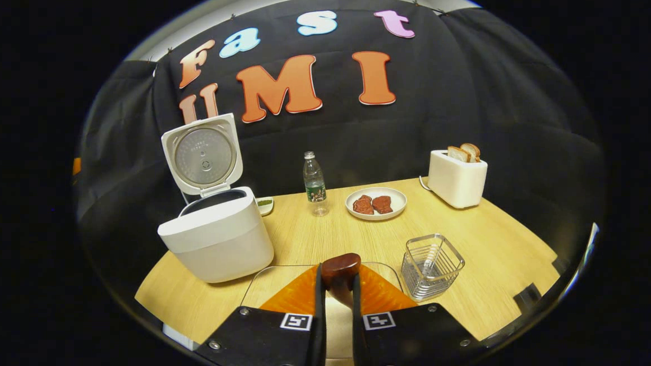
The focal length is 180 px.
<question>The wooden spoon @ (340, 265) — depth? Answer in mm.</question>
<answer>approximately 112 millimetres</answer>
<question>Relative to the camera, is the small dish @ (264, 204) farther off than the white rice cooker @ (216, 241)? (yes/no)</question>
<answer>yes</answer>
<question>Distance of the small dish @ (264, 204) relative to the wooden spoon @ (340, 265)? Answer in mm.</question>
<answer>approximately 696 millimetres</answer>
